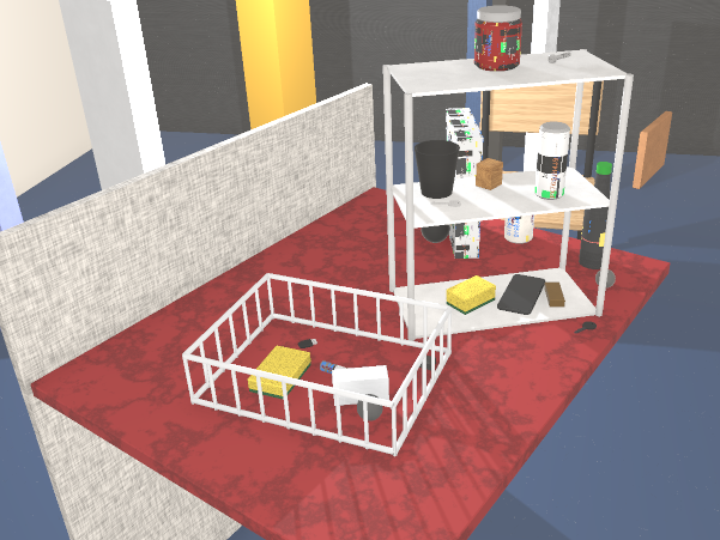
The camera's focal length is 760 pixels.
Depth estimate for the block @ (489, 174), please. Report lengths in feet.
4.6 ft
Checking: how far is the phone @ (521, 293) from my camera right now? Report lengths in feet.
5.0 ft
Check: the spot at (303, 323) nearer than 2 ft to camera? Write 1 for yes and 0 for no.
0
What is the true 3D distance from the spot at (592, 232) to the cup @ (436, 167)? Report lengths in feet.
1.4 ft
Determine whether the cup @ (436, 167) is positioned farther from the camera than the spot at (564, 274). Write 1 for yes and 0 for no.
0
